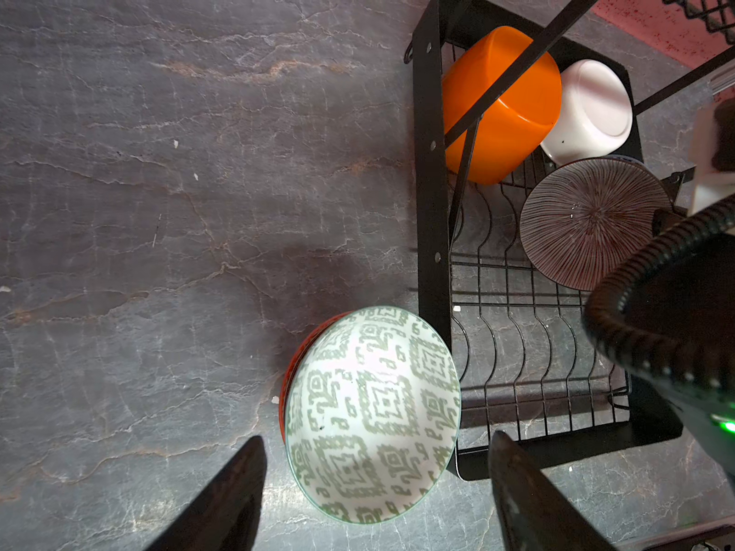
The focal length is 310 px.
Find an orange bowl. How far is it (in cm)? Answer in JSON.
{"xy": [504, 109], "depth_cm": 24.7}
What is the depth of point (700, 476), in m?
0.420
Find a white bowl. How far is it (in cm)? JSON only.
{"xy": [594, 115], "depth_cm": 33.2}
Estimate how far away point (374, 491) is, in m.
0.196
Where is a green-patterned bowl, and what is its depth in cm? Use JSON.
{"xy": [370, 415], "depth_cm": 21.7}
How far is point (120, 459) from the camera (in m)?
0.208
